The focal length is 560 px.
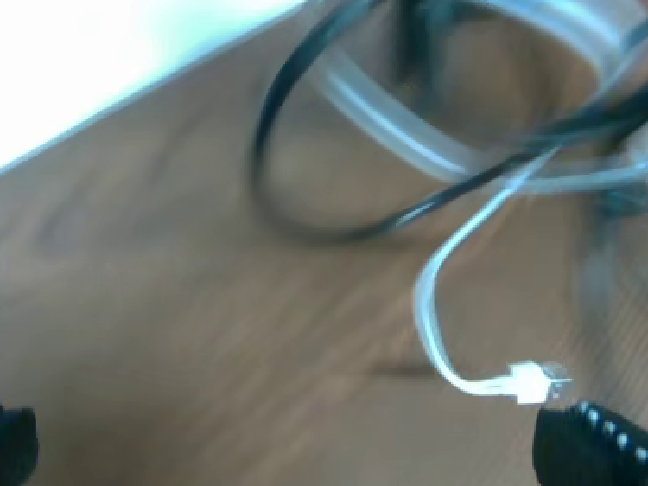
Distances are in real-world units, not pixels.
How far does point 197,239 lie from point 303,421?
162mm

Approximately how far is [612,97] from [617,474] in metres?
0.578

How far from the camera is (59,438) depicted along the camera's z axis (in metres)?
0.327

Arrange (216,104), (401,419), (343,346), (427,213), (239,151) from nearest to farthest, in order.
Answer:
(401,419) < (343,346) < (427,213) < (239,151) < (216,104)

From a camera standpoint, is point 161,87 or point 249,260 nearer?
point 249,260

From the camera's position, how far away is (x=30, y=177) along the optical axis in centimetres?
45.8

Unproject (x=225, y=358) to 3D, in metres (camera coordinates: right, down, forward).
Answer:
(-0.065, 0.076, 0.368)

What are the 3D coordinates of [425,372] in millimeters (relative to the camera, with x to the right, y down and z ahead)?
(66, 85, 372)

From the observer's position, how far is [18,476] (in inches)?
3.64

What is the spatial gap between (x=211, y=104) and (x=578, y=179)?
337 mm

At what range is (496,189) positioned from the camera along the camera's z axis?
1.580 ft

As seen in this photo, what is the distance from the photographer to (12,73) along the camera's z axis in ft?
1.406

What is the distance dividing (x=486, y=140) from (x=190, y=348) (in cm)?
32.4

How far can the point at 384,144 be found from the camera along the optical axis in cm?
51.0

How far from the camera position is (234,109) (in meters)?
0.527

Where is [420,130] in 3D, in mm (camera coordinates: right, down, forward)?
(88, -104, 525)

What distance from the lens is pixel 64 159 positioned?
0.472 metres

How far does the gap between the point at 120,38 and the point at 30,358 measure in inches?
11.41

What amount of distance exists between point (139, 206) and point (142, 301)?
9.2 cm

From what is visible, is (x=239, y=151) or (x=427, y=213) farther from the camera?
(x=239, y=151)

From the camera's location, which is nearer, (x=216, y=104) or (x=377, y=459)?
(x=377, y=459)

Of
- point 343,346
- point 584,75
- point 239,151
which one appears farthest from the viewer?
point 584,75

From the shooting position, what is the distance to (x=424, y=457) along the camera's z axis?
33.7 centimetres
